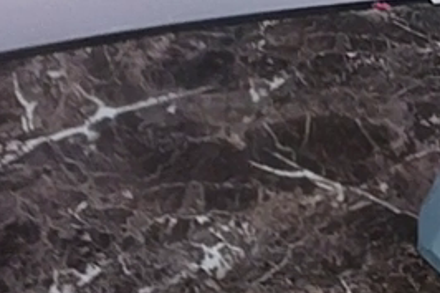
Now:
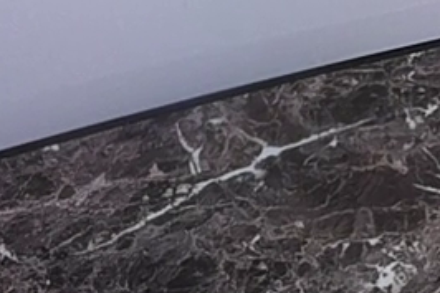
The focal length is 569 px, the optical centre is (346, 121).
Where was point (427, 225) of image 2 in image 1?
[259, 207]
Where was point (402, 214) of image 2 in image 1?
[234, 192]
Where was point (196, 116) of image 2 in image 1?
[34, 67]
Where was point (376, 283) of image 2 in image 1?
[201, 264]
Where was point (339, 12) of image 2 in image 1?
out of view
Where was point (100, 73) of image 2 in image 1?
out of view
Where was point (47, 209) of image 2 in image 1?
out of view
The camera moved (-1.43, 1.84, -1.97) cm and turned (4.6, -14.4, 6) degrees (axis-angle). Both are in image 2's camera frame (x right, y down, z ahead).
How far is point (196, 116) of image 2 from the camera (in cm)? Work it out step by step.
In image 1: (34, 67)
Lens distortion: too large to triangulate
Estimated depth ~ 53.7 cm
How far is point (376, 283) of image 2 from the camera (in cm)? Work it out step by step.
In image 1: (201, 264)
Lens distortion: too large to triangulate
Estimated depth ~ 40.9 cm
